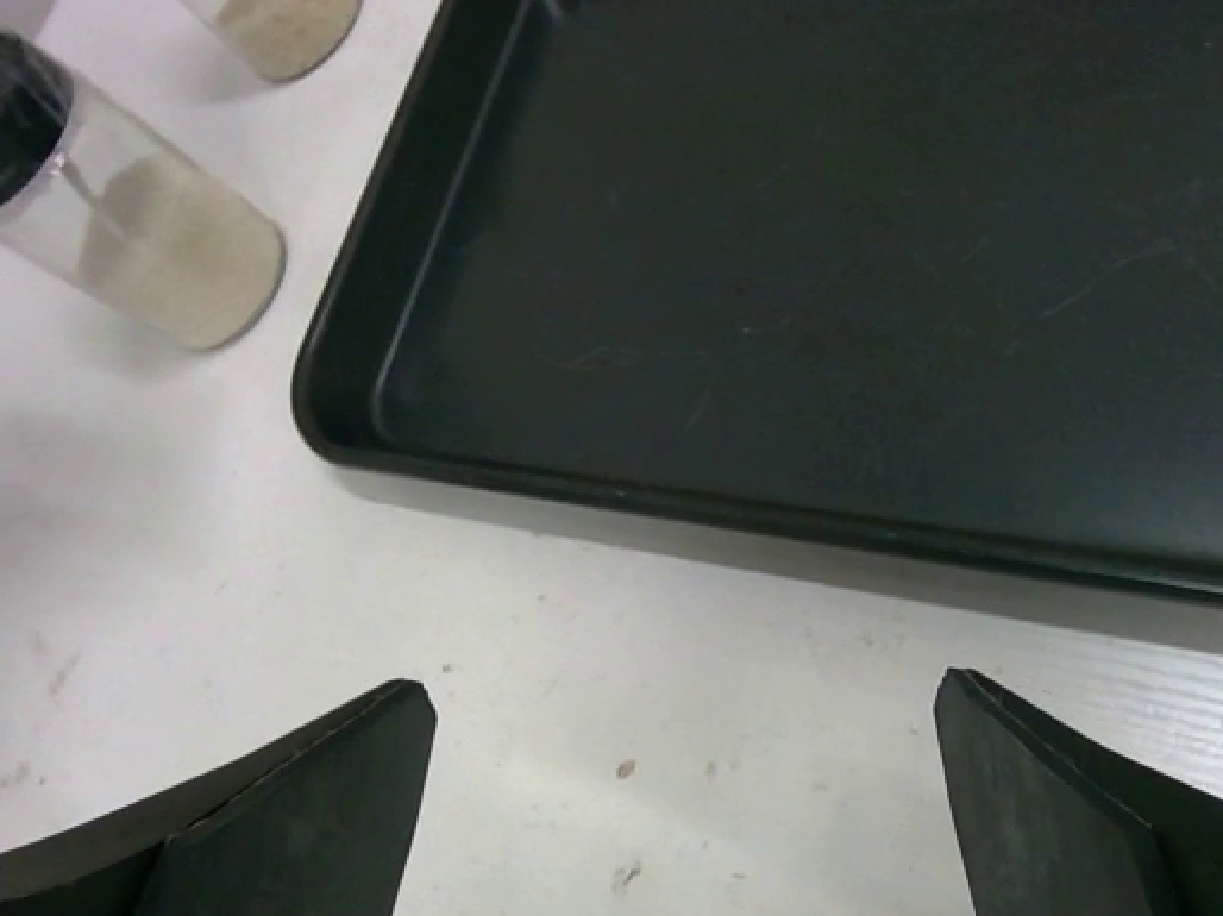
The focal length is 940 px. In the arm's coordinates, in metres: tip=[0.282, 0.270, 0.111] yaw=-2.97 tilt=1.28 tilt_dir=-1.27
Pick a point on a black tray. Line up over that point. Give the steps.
Black tray: at (1071, 286)
Where the gripper would land: (845, 779)
Offset right in the picture ≈ 0.070 m
Offset up in the picture ≈ 0.119 m
Picture right, in the arm's axes = (cos(yaw), sin(yaw)) = (cos(-2.97), sin(-2.97)) = (-0.985, -0.171)
Picture up, in the arm's axes = (-sin(yaw), cos(yaw)) = (0.171, -0.985)
Move = offset right × picture right + offset up × picture up = 0.070 × (-0.985, -0.171) + 0.119 × (0.171, -0.985) = (-0.049, -0.129) m
New position = tip + move = (0.282, 0.270) + (-0.049, -0.129) = (0.233, 0.141) m
Length of the move = √((-0.049)² + (-0.129)²) = 0.138 m
Lined up already (within 0.02 m)? 0.138 ≥ 0.02, so no
